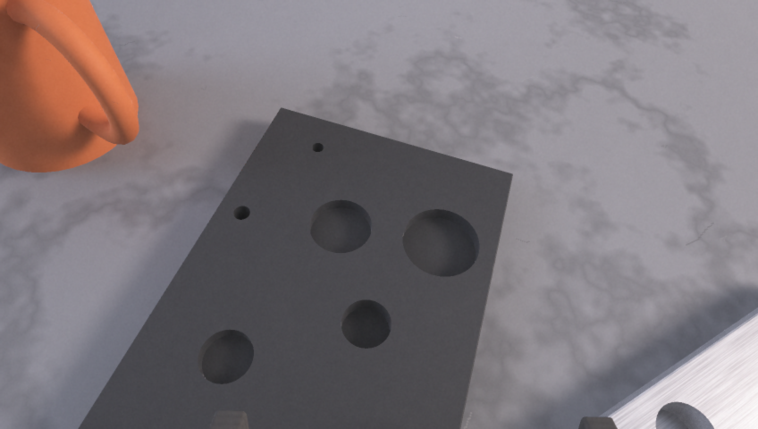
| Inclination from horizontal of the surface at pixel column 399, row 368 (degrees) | 0 |
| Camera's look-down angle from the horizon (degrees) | 57 |
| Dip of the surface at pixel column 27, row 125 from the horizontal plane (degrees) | 90 |
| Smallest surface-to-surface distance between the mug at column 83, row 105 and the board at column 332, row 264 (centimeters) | 4 |
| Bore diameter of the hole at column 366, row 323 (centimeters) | 2 |
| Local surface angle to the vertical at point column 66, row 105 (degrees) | 0 |
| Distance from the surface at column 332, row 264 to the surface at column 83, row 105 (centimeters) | 12 |
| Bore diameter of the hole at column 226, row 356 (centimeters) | 2 |
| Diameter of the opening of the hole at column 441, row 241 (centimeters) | 3 |
